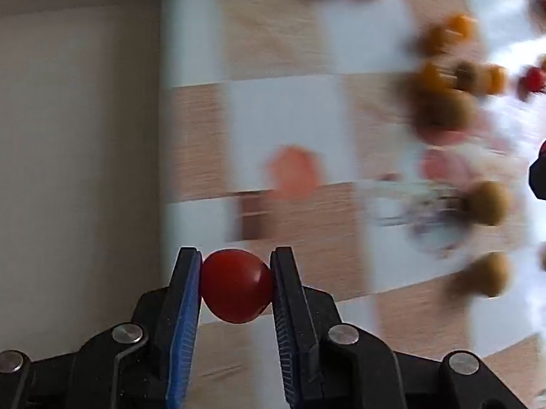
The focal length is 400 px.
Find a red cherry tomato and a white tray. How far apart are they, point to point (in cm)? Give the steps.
Red cherry tomato: pixel (236, 284), depth ≈ 11.3 cm
White tray: pixel (9, 118), depth ≈ 20.0 cm
Offset across the image ≈ 14.4 cm
Depth offset = 20.0 - 11.3 = 8.7 cm
Straight-line distance = √(offset across the image² + depth offset²) = √(14.4² + 8.7²) = 16.8 cm
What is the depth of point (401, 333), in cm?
19.2
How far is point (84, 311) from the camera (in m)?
0.179
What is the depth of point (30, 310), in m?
0.176
